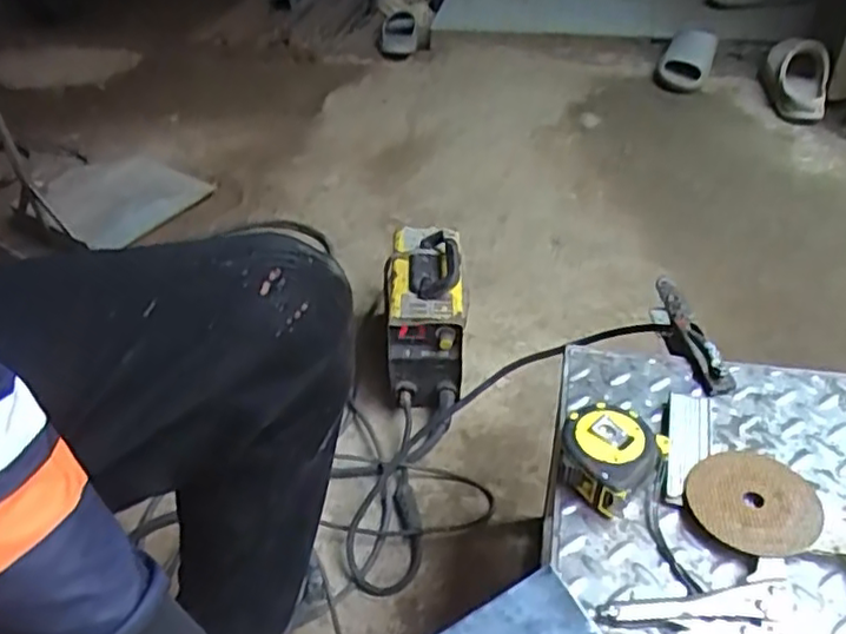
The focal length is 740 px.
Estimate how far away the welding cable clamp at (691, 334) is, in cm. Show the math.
Endpoints: (655, 280), (730, 392)
True size: about 13.7 cm
Size in the image = sqrt((730 - 655)^2 + (392 - 280)^2) = 135 px
Distance = focal length * true size / size in the image = 740 * 13.7 / 135 = 75.1 cm
